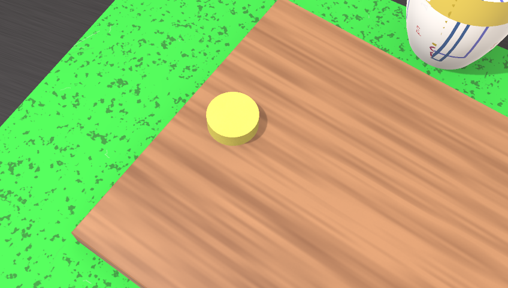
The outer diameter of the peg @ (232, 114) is 2.9 centimeters.
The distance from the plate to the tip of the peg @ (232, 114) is 1.0 centimeters.
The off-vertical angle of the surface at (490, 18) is 2 degrees.
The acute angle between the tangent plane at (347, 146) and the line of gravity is 90 degrees.
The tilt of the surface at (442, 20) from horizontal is 86 degrees.
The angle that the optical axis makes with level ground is 62 degrees.
